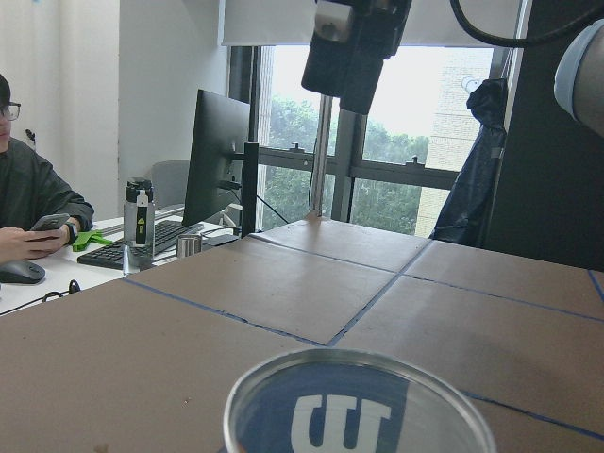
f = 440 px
How far into the scene is pixel x=62, y=349, counting from the camera? [cm]
=> about 52.6 centimeters
Given pixel x=242, y=125 and pixel x=439, y=368, return the one farther from the camera.
=> pixel x=242, y=125
Which of pixel x=500, y=286 and pixel x=20, y=434 is at the front, depth-wise?
=> pixel x=20, y=434
